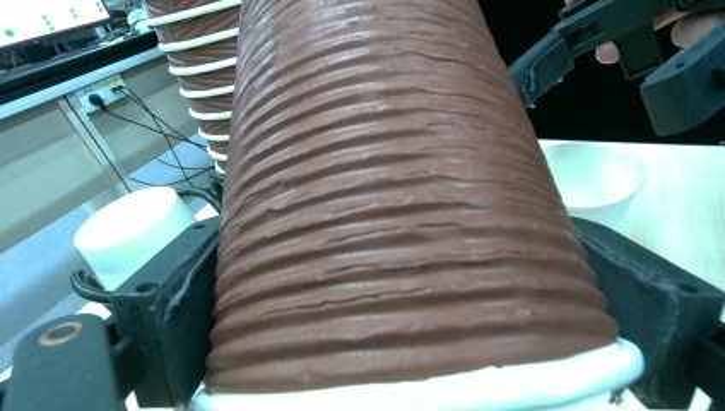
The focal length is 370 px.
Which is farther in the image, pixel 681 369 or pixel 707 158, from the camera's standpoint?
pixel 707 158

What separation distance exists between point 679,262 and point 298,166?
325 mm

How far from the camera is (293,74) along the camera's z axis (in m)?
0.07

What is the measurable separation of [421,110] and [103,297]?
184mm

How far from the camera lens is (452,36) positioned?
7.3cm

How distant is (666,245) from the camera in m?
0.28

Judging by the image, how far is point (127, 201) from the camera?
0.21 meters

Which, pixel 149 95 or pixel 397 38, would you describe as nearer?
pixel 397 38

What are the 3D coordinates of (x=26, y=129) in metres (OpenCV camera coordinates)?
(-1.071, -0.244, 1.175)

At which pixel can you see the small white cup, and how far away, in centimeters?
(599, 175), 25.3 centimeters

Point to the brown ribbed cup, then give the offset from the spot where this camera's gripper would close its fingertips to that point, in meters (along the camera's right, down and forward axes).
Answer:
[402, 197], offset (-0.004, -0.009, -0.059)

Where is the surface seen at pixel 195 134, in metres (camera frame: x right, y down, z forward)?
(-0.749, -0.322, 1.664)

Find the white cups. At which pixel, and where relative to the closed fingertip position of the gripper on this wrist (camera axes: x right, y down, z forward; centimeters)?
(132, 232), offset (-12.3, 0.5, 6.8)

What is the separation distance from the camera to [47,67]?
0.84 m

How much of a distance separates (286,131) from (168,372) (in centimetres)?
4.7

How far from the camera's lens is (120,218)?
0.20m

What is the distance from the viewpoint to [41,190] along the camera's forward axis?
4.051 feet

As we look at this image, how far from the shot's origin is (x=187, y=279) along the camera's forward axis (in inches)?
2.71

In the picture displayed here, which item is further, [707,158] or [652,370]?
[707,158]

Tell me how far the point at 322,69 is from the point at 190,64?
0.18m
